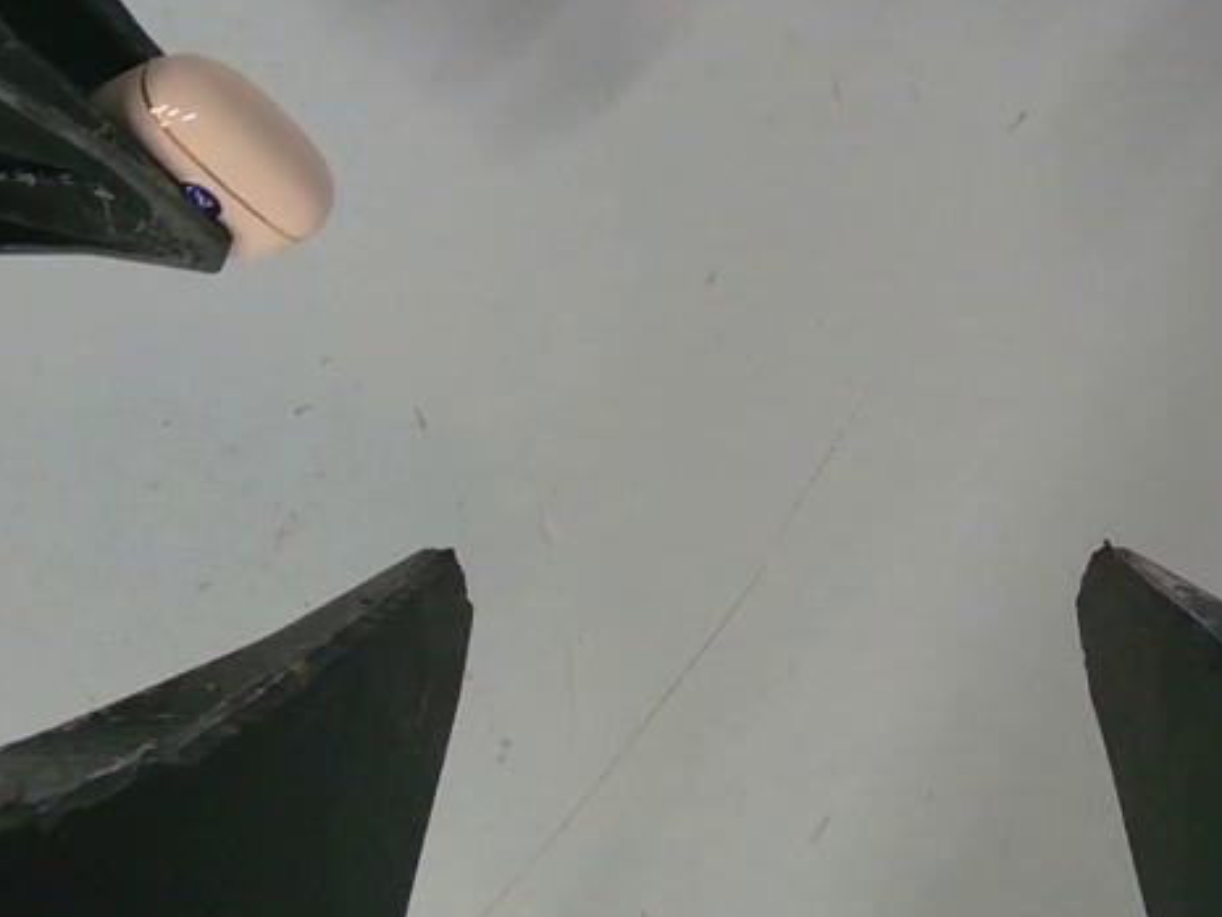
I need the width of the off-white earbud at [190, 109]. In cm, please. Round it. 3 centimetres
